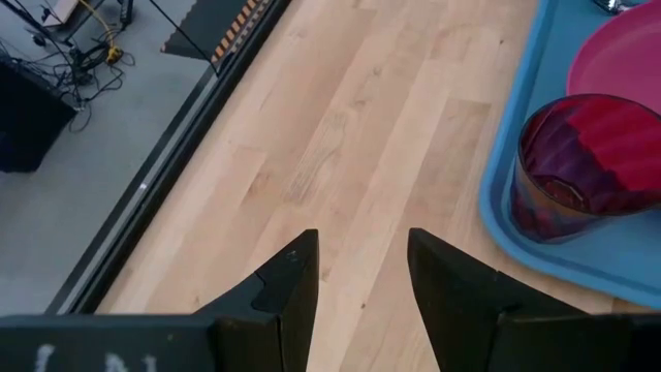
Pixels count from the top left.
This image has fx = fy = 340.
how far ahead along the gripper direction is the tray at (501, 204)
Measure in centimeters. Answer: It's 20.5 cm.
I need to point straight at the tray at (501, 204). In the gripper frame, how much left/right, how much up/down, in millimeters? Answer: The gripper should go 153 mm to the right and 69 mm down.
